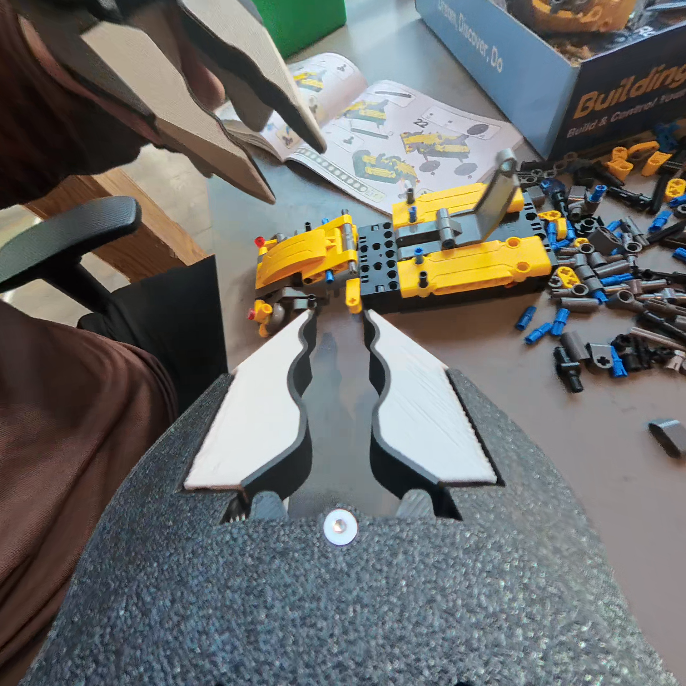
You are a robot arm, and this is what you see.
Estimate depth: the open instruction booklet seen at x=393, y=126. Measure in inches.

10.3 in from the camera.

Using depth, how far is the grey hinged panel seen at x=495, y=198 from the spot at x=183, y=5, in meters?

Around 0.181 m, point to point.

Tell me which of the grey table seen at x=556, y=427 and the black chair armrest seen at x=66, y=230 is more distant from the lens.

The black chair armrest, it's more distant.

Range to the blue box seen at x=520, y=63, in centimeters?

Its depth is about 20.2 cm.

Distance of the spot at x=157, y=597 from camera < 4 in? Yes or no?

yes

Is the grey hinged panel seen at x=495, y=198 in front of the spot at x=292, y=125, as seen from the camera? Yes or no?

yes

